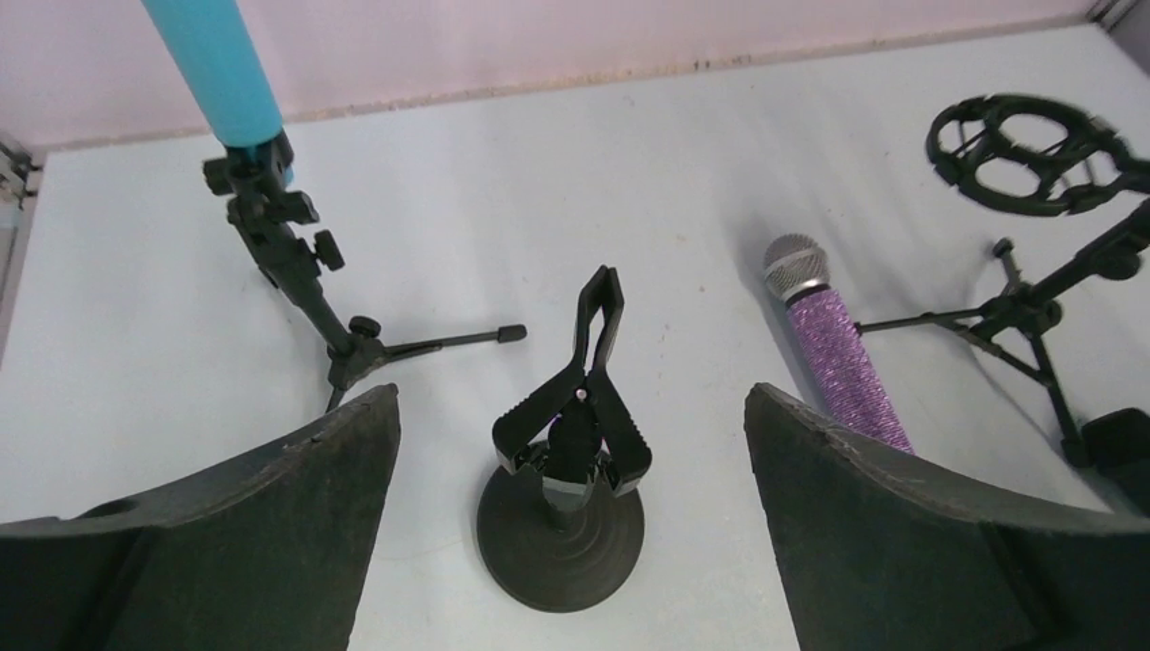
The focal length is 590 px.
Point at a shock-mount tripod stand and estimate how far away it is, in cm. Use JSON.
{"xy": [1024, 308], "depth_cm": 41.1}
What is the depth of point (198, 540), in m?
0.07
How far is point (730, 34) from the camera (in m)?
0.60
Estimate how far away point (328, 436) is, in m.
0.11
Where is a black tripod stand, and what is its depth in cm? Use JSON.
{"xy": [246, 175], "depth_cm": 27.9}
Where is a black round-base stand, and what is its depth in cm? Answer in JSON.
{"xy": [560, 556], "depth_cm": 36.6}
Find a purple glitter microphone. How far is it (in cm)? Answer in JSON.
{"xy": [796, 271], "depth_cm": 44.4}
